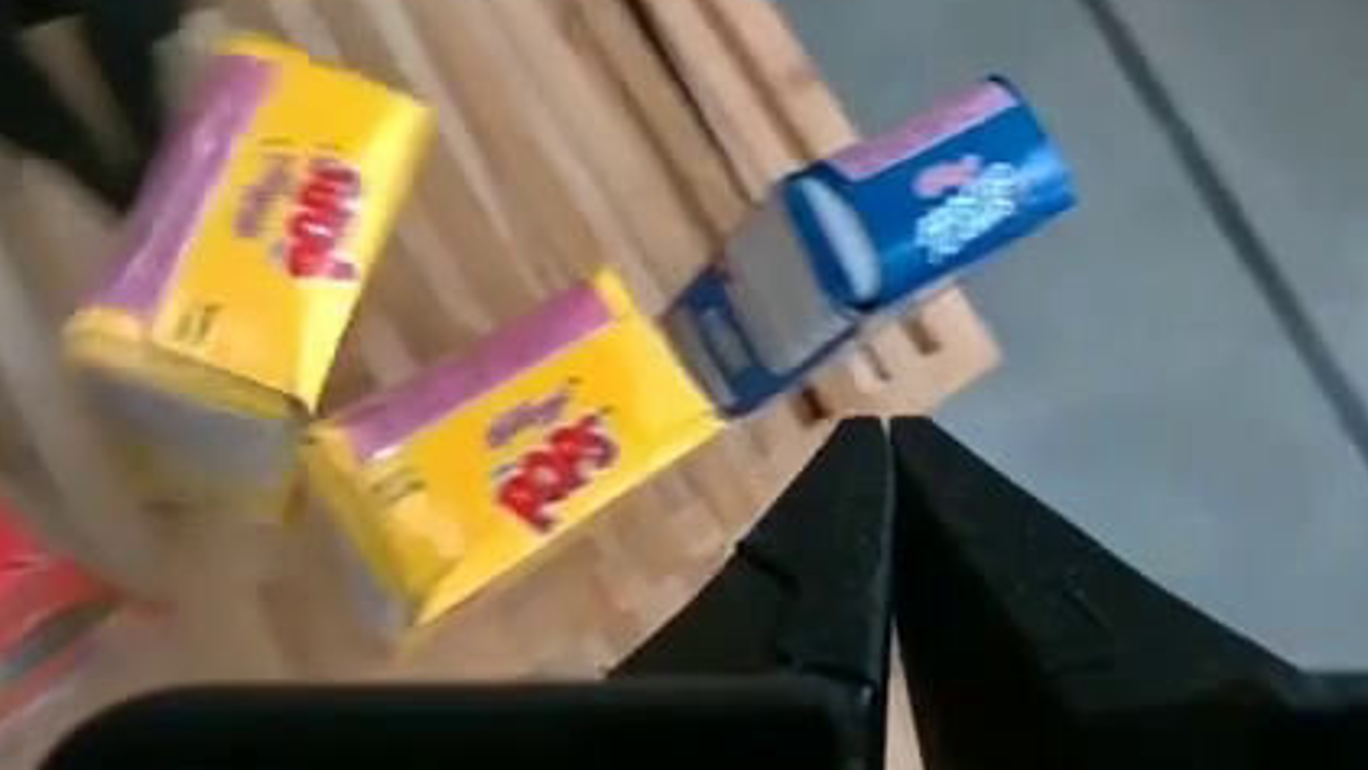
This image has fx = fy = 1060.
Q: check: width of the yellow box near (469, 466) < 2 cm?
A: No
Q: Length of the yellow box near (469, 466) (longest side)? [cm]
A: Roughly 6.8 cm
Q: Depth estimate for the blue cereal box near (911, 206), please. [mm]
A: Roughly 240 mm
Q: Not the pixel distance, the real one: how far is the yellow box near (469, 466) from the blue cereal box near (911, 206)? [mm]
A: Roughly 111 mm
